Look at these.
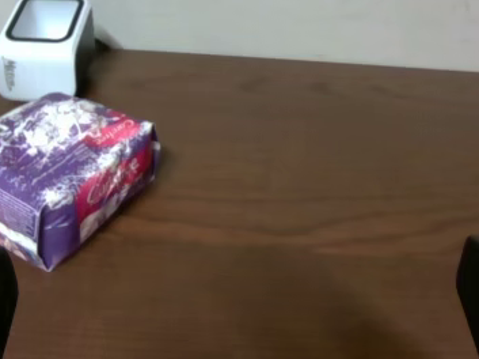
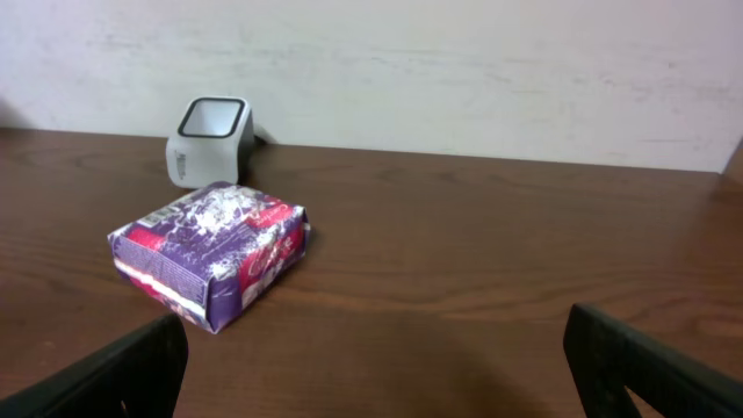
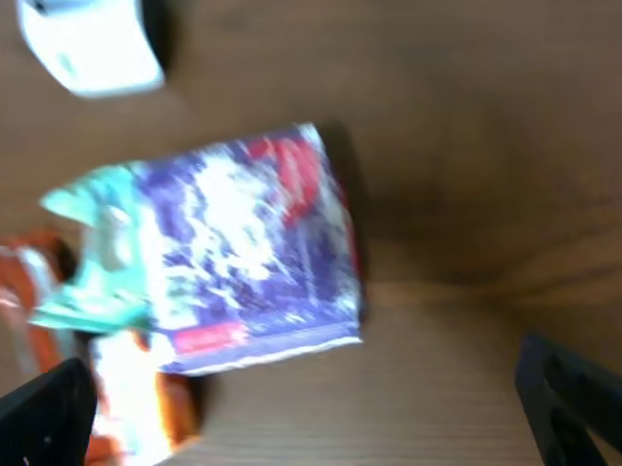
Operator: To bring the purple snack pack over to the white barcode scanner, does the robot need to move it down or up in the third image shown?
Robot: Up
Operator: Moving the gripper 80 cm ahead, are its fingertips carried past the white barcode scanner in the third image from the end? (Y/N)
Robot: Y
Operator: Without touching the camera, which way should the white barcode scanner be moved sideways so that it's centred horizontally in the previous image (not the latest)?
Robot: Right
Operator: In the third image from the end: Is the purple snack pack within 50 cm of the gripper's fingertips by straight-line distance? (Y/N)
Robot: Y
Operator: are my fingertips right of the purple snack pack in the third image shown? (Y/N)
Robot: Y
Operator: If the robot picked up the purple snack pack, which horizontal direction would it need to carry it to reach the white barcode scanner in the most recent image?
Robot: Left
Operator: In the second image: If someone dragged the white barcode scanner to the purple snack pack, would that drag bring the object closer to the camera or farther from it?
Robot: Closer
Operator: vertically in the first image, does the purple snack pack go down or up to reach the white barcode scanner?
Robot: Up
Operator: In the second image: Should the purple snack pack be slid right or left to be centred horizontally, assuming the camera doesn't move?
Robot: Right
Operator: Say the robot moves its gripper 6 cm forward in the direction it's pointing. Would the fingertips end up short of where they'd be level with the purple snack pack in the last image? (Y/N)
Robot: Y
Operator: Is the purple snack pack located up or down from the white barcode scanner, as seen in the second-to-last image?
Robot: Down
